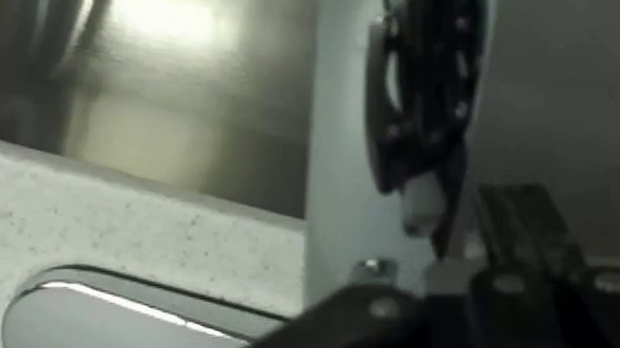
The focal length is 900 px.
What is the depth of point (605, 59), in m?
0.44
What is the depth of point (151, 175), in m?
0.35
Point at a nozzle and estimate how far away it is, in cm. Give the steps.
Pixel: (351, 79)
Edges: (313, 85), (479, 102)
Size in the image = √((479 − 313)² + (102 − 85)²) = 167 px
Real size ≈ 2.6 cm
Depth = focal length × real size / size in the image = 900 × 2.6 / 167 = 14.0 cm
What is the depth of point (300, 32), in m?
0.44
